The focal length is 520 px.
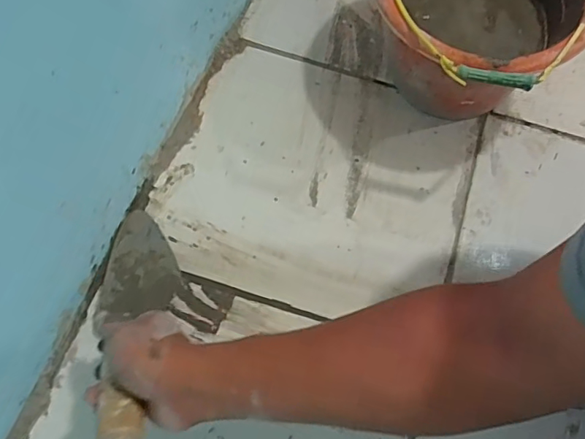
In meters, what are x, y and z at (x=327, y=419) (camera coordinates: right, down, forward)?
(0.027, 0.150, 0.405)

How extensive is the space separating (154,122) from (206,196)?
0.11m

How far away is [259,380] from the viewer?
40.7 centimetres

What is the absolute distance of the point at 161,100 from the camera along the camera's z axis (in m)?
0.67

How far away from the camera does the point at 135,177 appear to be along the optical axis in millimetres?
667

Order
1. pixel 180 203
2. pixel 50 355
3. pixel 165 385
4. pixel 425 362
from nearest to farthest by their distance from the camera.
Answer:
pixel 425 362
pixel 165 385
pixel 50 355
pixel 180 203

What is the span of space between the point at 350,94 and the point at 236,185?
217 millimetres

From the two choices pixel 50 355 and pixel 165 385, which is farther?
pixel 50 355

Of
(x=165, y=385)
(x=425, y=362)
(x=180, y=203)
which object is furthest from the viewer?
(x=180, y=203)

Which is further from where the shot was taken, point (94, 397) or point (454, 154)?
point (454, 154)

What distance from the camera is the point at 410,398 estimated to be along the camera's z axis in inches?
14.65

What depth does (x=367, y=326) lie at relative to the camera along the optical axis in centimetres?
39.9

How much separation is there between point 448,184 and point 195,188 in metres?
0.34

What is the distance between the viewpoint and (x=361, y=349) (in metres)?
0.39

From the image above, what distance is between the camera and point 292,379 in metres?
0.40

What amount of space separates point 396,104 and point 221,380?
1.597 ft

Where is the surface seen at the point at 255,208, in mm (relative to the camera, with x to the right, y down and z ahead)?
(-46, -16, 684)

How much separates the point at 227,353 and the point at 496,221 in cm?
41.3

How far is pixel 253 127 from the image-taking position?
733mm

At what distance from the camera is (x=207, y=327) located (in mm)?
637

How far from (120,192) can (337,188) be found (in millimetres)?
270

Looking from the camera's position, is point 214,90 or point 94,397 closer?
point 94,397

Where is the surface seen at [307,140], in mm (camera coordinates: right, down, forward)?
(22, -111, 722)
